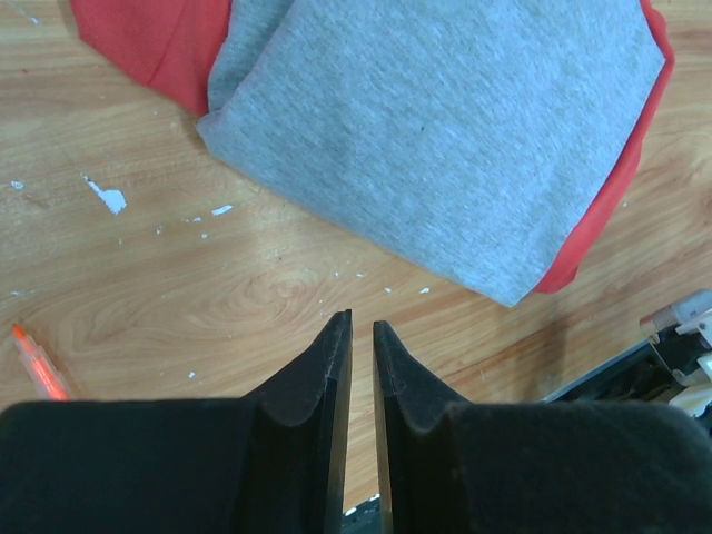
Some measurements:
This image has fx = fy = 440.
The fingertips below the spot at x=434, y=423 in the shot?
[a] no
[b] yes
a
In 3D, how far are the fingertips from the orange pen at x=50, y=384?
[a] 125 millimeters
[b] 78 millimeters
a
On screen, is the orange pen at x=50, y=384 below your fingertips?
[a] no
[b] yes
b
